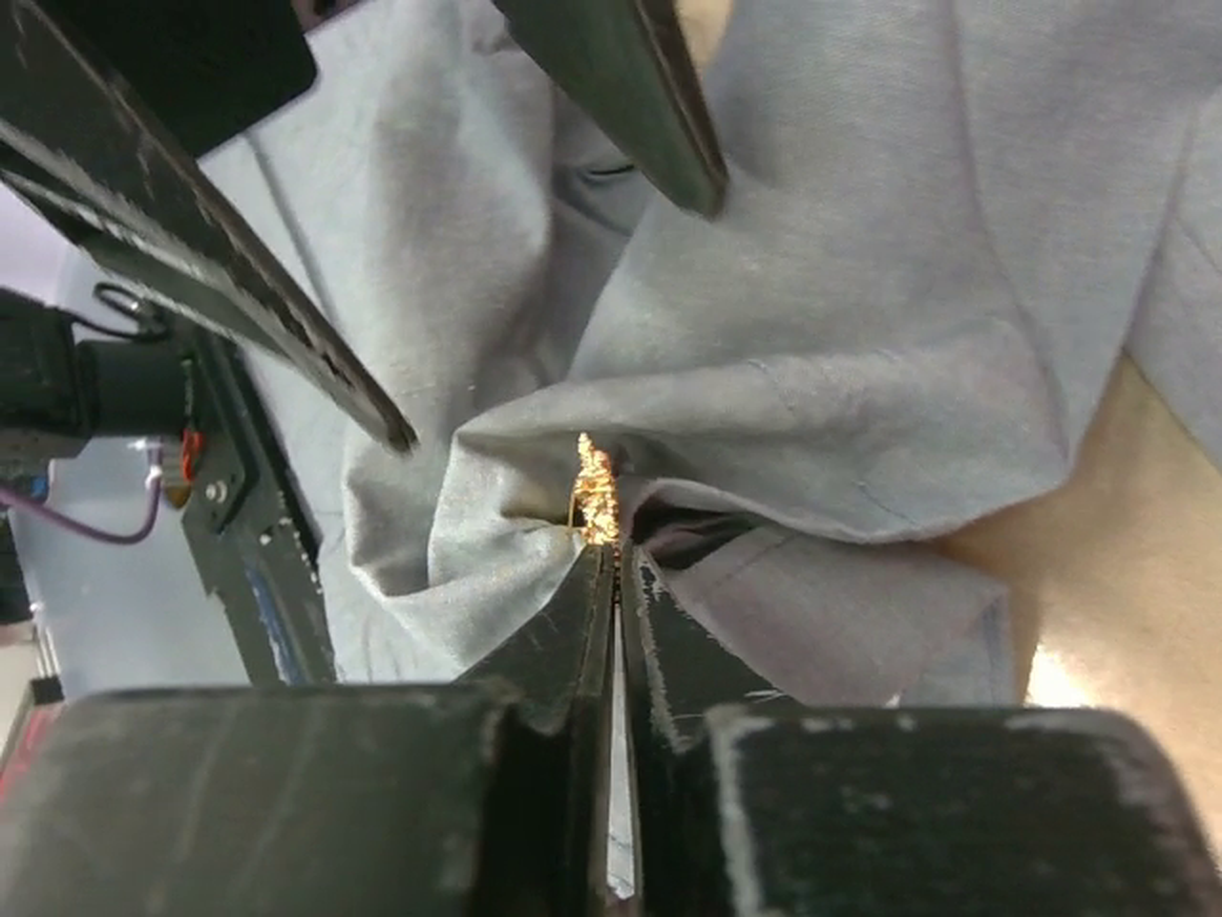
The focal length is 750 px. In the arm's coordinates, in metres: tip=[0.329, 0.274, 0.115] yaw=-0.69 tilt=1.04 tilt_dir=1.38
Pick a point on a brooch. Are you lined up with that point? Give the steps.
Brooch: pixel (596, 478)
Going straight down, the gripper lands at: (683, 550)
Offset right in the image ~ -0.006 m
Offset up in the image ~ 0.017 m
Image right, in the arm's axes = (cos(yaw), sin(yaw)) = (cos(-0.69), sin(-0.69)) = (0.771, -0.637)
Image up, in the arm's axes = (-sin(yaw), cos(yaw)) = (0.637, 0.771)
Move = offset right * image right + offset up * image up = -0.006 * (0.771, -0.637) + 0.017 * (0.637, 0.771) = (0.006, 0.017) m
Target = tip + move = (0.329, 0.274) + (0.006, 0.017) = (0.335, 0.291) m
Distance to move = sqrt(0.006**2 + 0.017**2) = 0.018 m
Lined up (within 0.02 m)? 0.018 < 0.02, so yes
